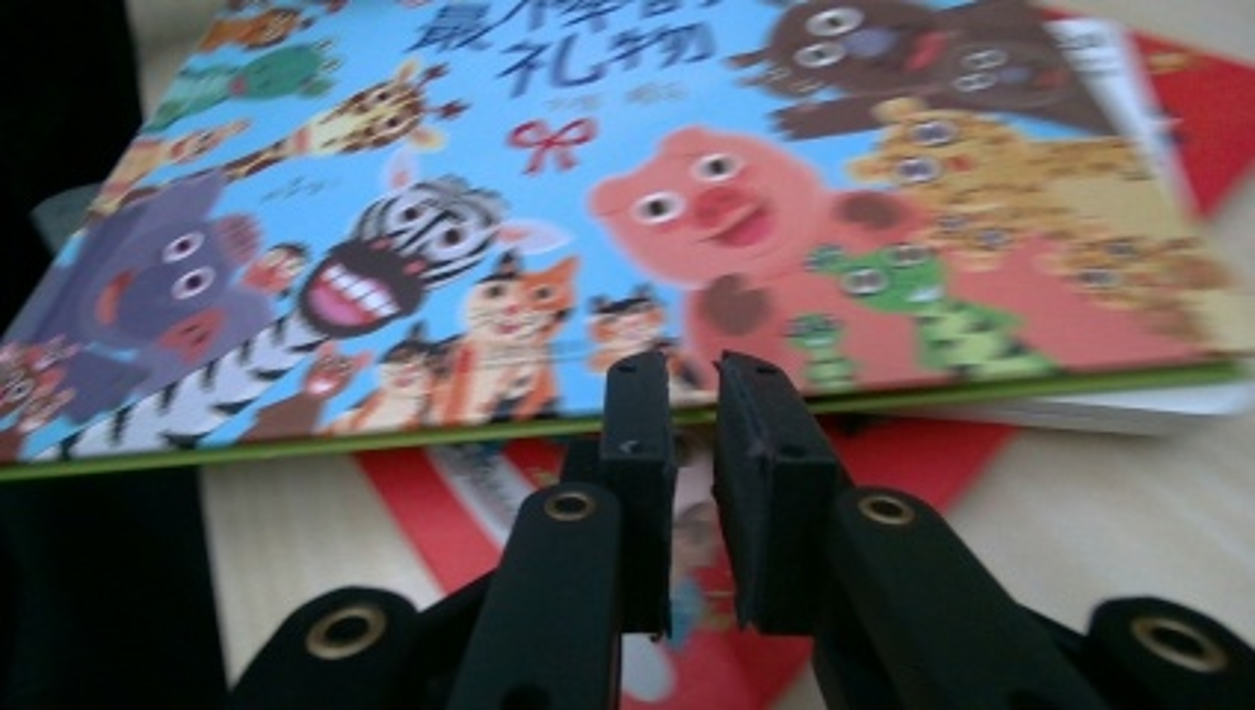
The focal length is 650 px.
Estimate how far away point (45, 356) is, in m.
0.14
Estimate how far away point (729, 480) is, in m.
0.08
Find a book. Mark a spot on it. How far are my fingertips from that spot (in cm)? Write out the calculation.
Where the fingertips would meet: pixel (677, 392), depth ≈ 11.2 cm
Book: pixel (451, 199), depth ≈ 15.1 cm
Ahead = object depth − fingertip depth = 15.1 − 11.2 = 3.9 cm
Right of the fingertips ≈ -5.0 cm
Down from the fingertips ≈ -4.3 cm
Total distance = √(ahead² + right² + down²) = √(3.9² + (-5.0)² + (-4.3)²) = 7.7 cm
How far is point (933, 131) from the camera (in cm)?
13.3
